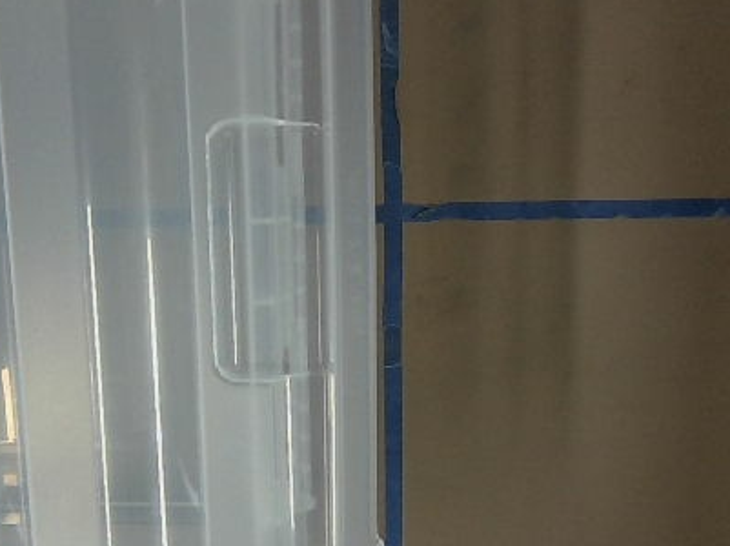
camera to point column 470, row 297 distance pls Approx. 46.3 centimeters.
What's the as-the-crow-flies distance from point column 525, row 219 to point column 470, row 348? Approx. 7.6 centimeters.
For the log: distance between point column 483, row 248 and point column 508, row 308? Approx. 3.6 centimeters.
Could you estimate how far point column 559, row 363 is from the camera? Approx. 46.9 centimeters.
